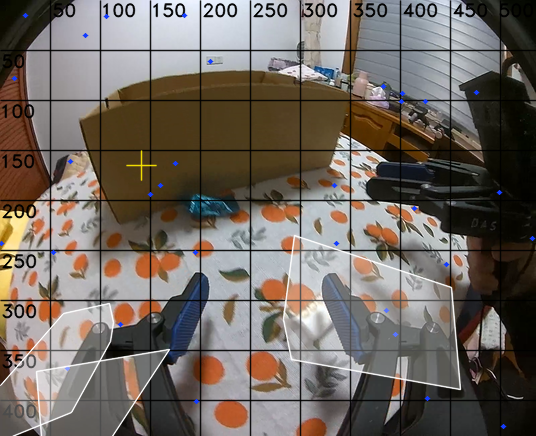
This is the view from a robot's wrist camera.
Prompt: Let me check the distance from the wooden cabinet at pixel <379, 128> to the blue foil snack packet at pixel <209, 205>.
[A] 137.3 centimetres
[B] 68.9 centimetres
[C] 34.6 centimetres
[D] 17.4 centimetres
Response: A

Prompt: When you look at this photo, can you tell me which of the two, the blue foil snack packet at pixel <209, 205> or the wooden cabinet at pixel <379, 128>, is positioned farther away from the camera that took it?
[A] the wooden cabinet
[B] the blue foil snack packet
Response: A

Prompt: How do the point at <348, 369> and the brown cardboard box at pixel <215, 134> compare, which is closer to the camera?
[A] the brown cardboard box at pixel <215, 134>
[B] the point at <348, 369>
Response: B

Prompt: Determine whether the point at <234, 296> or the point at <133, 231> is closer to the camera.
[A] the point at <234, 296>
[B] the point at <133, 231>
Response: A

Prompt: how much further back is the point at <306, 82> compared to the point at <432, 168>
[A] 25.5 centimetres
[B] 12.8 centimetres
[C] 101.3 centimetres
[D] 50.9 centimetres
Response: B

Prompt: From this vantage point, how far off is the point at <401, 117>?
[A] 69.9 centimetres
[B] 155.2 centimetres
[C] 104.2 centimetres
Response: C

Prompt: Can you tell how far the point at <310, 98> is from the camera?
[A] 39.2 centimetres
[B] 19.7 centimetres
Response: B

